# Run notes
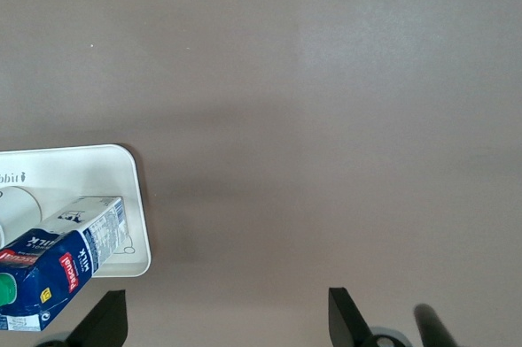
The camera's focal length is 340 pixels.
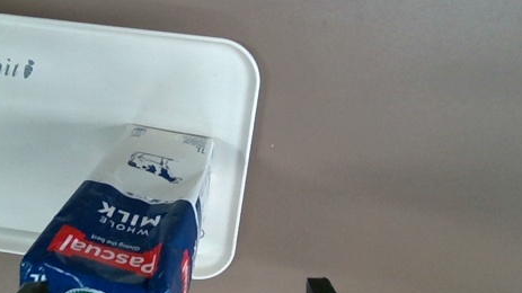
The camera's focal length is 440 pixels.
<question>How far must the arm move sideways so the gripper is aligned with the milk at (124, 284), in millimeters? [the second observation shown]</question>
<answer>26 left</answer>
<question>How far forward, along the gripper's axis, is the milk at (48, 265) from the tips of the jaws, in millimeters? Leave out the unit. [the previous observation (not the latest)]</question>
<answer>200</answer>
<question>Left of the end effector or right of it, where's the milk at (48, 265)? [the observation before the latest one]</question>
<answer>left</answer>
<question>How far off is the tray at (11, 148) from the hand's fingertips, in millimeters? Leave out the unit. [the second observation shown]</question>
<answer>279</answer>
